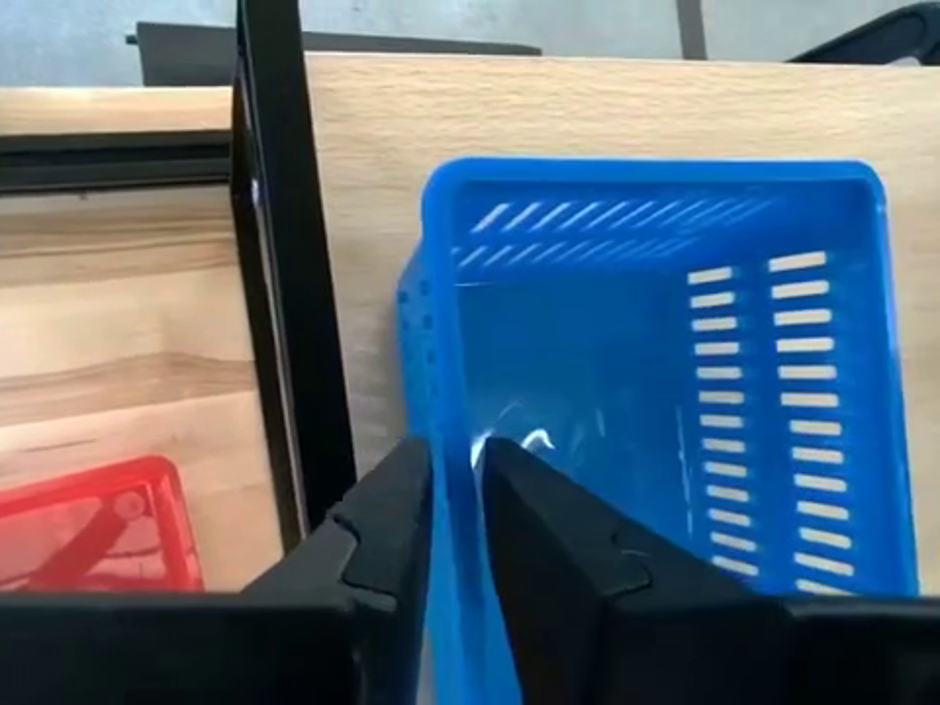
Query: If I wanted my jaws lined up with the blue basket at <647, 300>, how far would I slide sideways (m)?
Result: right: 0.058 m
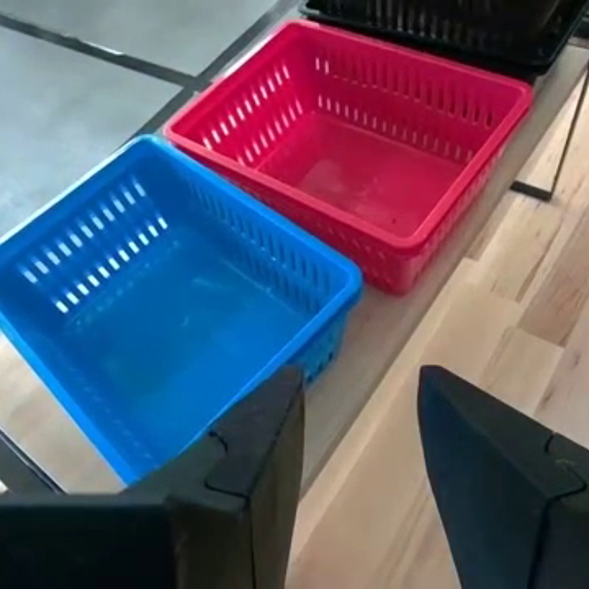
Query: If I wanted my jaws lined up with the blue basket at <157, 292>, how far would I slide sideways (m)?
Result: left: 0.102 m
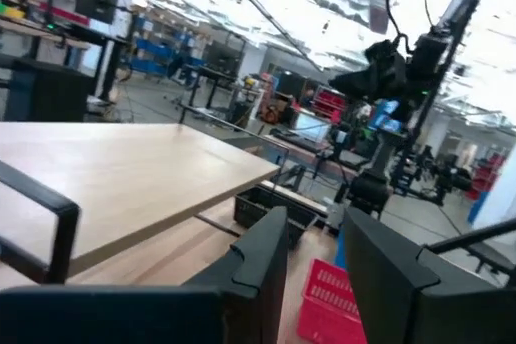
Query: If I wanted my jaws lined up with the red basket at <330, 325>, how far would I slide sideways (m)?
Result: right: 0.035 m
